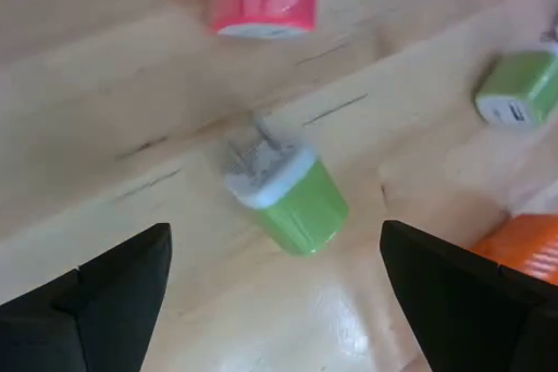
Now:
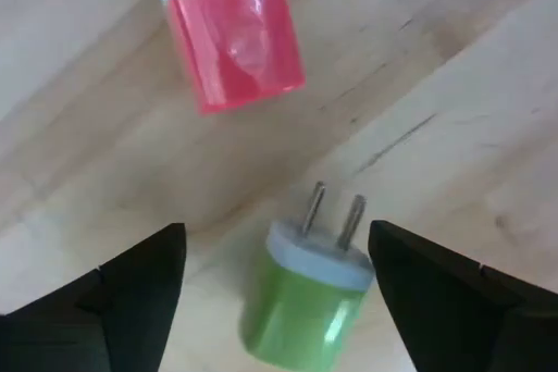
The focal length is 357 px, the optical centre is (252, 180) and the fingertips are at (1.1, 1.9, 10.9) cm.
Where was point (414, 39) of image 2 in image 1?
[365, 35]
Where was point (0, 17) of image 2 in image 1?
out of view
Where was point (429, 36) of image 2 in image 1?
[373, 37]
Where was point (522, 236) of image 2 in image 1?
[393, 201]
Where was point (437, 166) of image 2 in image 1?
[356, 136]
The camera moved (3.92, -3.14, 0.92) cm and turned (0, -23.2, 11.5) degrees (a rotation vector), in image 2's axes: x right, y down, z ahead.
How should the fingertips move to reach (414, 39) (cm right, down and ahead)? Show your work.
Same point in image 1: (365, 35)
Lens distortion: small
With the camera's turn undone = (365, 35) rotated by (0, 23.2, -11.5) degrees = (515, -40)
Parallax in x = 515 - 414 = 101 px
Pixels from centre = 515 - 252 = 263 px
Depth = (focal length * move right - pixels from centre * move ahead) / parallax = (357 * 3.92 - 263 * 0.92) / 101 = (1399.44 - 241.96) / 101 = 1157.48 / 101 = 11.5 cm
Right of the camera = (x - centre x) * depth / focal length = (414 - 252) * 11.5 / 357 = 5.2 cm
Down from the camera = (y - centre y) * depth / focal length = (39 - 180) * 11.5 / 357 = -4.5 cm
From the fingertips = (right, down, depth) - fingertips = (5.2, -4.5, 11.5) - (1.1, 1.9, 10.9) = (4.1, -6.4, 0.6) cm
Between the fingers? no
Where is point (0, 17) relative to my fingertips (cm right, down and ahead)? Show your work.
Same point in image 1: out of view, so can't triangulate
Depth ~ 10.6 cm
Right of the camera = (x - centre x) * depth / focal length = (0 - 252) * 10.6 / 357 = -7.5 cm
Down from the camera = (y - centre y) * depth / focal length = (17 - 180) * 10.6 / 357 = -4.8 cm
From the fingertips = (right, down, depth) - fingertips = (-7.5, -4.8, 10.6) - (1.1, 1.9, 10.9) = (-8.6, -6.7, -0.3) cm
Between the fingers? no
